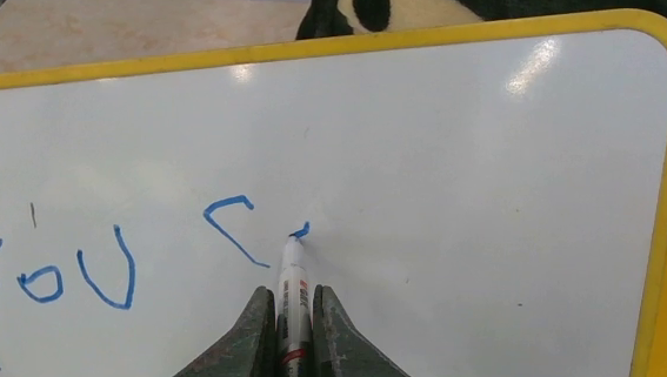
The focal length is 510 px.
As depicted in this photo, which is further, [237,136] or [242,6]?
[242,6]

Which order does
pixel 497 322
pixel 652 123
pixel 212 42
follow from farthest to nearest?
pixel 212 42 > pixel 497 322 > pixel 652 123

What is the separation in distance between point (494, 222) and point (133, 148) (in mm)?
138

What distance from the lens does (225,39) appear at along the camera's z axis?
0.582 meters

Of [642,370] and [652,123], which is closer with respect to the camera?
[652,123]

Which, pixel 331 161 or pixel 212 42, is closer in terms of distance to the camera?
pixel 331 161

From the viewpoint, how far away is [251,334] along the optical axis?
9.7 centimetres

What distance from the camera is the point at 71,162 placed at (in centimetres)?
19.6

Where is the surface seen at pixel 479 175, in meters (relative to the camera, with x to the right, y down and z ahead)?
(0.052, -0.004, 0.184)

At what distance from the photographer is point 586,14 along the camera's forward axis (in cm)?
16.5

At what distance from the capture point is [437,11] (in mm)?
273

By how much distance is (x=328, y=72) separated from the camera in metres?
0.178

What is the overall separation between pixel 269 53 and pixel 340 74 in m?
0.025

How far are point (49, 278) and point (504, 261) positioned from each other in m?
0.190

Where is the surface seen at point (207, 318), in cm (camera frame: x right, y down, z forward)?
(-5.5, 5.7, 21.5)

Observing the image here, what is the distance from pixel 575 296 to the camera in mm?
195

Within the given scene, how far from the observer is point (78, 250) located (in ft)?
0.685

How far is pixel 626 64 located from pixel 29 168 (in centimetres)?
21.9

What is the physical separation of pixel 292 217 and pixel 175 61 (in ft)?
0.231

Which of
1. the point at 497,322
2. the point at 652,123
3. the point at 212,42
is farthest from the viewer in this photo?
the point at 212,42

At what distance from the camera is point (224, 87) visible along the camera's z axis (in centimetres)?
18.3

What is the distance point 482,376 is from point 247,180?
0.128 meters

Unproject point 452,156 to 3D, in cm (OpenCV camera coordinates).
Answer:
(4.2, -1.1, 18.3)
